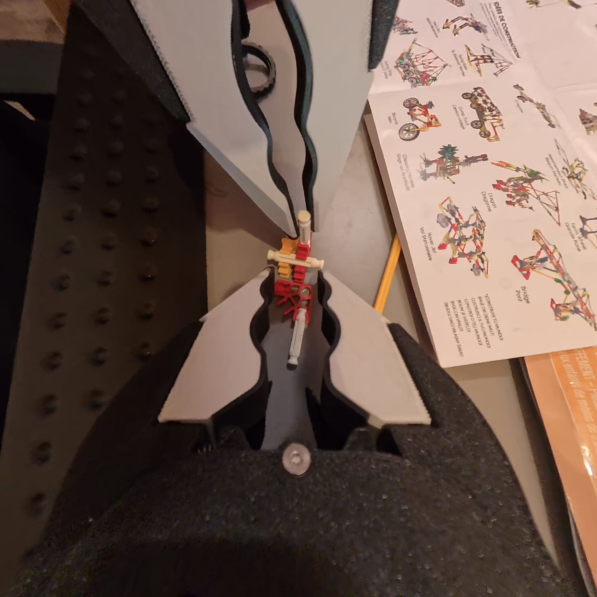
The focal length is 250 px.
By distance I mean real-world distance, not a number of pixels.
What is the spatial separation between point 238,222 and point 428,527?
6.64 inches

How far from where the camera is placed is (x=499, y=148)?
0.534 ft

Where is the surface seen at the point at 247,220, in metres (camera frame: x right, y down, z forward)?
(-0.035, -0.053, 0.171)

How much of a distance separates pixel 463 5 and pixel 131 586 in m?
0.365

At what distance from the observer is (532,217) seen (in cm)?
15.0

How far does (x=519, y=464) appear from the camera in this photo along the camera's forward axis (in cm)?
13.4

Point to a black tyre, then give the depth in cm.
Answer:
[258,74], 20.1 cm

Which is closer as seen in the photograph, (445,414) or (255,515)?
(255,515)

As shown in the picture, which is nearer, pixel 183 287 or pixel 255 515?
pixel 255 515

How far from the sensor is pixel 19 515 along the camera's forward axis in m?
0.113

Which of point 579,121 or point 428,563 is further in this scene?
point 579,121

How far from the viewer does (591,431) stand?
0.123m

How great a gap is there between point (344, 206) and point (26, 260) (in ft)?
0.744

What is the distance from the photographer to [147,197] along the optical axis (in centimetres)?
15.3

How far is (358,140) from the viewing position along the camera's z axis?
0.607 feet

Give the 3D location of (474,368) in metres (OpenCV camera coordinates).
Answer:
(0.103, 0.041, 0.146)

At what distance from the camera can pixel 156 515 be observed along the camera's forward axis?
0.143ft

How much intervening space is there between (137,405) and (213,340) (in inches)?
1.09

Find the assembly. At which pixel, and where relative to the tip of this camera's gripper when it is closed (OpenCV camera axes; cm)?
(295,258), offset (-0.2, -0.7, -1.5)
